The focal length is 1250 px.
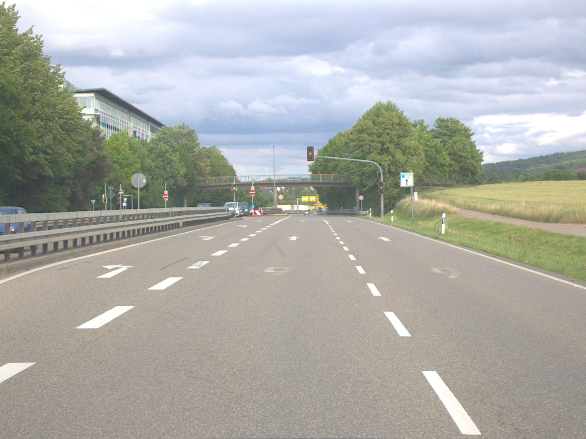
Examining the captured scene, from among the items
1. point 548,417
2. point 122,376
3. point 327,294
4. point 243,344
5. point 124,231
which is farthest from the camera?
point 124,231

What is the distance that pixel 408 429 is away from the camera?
8.27 m

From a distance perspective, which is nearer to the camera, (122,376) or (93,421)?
(93,421)

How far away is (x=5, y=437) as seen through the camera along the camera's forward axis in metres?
7.93

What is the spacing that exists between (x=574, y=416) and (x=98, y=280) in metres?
15.4

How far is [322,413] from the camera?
29.2 feet

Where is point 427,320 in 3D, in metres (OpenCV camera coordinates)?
(1.70, 1.27, 15.80)

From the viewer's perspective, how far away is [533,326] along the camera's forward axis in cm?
1522

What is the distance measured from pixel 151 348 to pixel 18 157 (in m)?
60.0

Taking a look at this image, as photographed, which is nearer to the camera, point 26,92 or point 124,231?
point 124,231

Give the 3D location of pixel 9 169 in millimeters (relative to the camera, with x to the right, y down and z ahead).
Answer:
(-16747, -2915, 74181)

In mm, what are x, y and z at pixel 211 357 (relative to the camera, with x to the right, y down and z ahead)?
(-777, 1310, 11956)

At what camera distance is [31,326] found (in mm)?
15001

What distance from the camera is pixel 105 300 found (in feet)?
61.7

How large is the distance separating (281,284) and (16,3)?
199ft

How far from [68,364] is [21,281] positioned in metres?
11.8

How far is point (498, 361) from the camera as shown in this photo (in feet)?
38.7

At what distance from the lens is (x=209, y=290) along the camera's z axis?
2055 centimetres

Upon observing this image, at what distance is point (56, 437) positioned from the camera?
26.3ft

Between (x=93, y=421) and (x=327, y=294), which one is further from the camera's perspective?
(x=327, y=294)

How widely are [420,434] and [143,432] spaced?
1.79 m

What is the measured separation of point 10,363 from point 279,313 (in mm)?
5619

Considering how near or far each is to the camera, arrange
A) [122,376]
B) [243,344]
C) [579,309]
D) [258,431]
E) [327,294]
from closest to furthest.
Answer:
[258,431]
[122,376]
[243,344]
[579,309]
[327,294]
